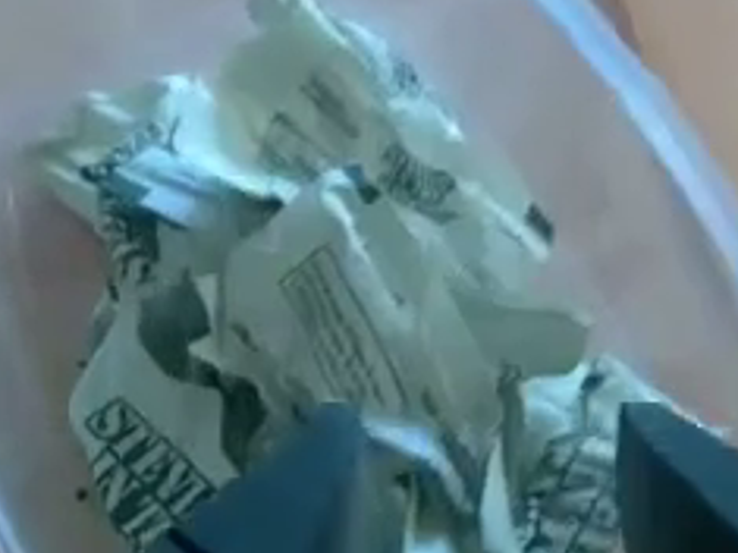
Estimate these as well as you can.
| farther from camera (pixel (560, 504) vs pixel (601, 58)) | pixel (601, 58) |
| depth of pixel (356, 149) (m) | 0.14 |
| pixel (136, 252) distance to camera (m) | 0.14 |
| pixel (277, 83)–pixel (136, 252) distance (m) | 0.03 |
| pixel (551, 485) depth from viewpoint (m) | 0.13 |
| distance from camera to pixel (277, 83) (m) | 0.14 |
